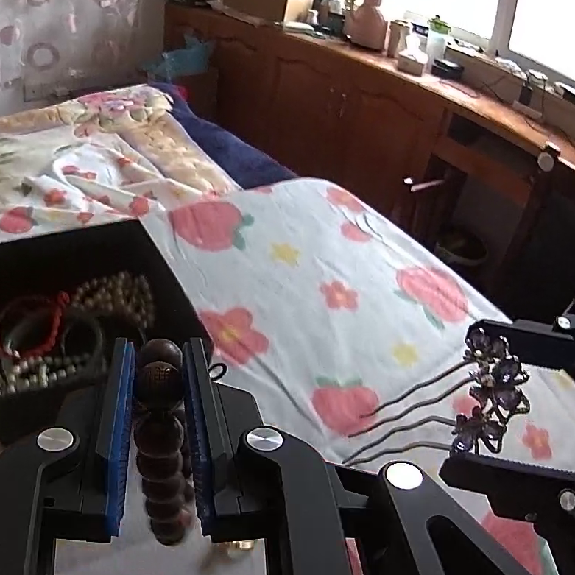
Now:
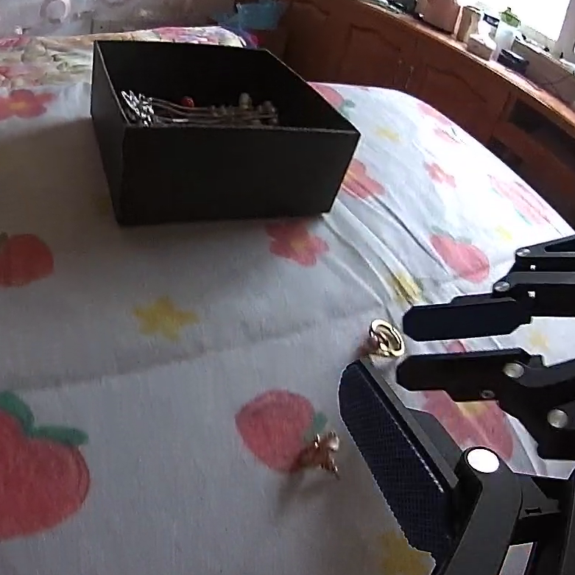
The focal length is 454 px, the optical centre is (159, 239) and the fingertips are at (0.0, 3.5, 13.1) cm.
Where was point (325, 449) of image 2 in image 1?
out of view
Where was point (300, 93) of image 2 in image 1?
[168, 286]
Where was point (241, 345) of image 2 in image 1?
[107, 555]
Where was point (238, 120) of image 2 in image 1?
[108, 317]
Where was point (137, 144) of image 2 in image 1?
out of view
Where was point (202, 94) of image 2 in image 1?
[82, 273]
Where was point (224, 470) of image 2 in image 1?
out of view
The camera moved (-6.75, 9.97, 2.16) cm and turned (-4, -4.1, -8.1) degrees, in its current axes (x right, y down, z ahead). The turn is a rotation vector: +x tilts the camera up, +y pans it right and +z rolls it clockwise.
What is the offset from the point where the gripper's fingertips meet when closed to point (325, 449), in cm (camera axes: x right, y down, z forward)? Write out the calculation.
In image 1: out of view, so can't triangulate
Estimated depth ≈ 14.4 cm
Right of the camera ≈ 6.0 cm
Down from the camera ≈ 7.6 cm
From the fingertips = (right, down, depth) − fingertips = (6.0, 7.6, 14.4) − (0.0, 3.5, 13.1) = (6.0, 4.1, 1.3) cm
Between the fingers? no
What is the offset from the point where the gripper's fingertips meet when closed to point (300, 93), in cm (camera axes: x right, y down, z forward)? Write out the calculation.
In image 1: (168, 286)
Lens distortion: large, but it has little effect on this depth
Without the rotation = (168, 286) rotated by (4, 4.1, 8.1) degrees = (196, 257)
Disparity in y = 257 − 93 = 164 px
Pixels from centre = 257 − 239 = 18 px
Depth = (focal length × move down − pixels from centre × move ahead) / disparity = (454 × 9.97 − 18 × 2.16) / 164 = (4526.38 − 38.88) / 164 = 4487.5 / 164 = 27.4 cm
Right of the camera ≈ 9.2 cm
Down from the camera ≈ -9.5 cm
From the fingertips = (right, down, depth) − fingertips = (9.2, -9.5, 27.4) − (0.0, 3.5, 13.1) = (9.2, -13.0, 14.3) cm
Between the fingers? no
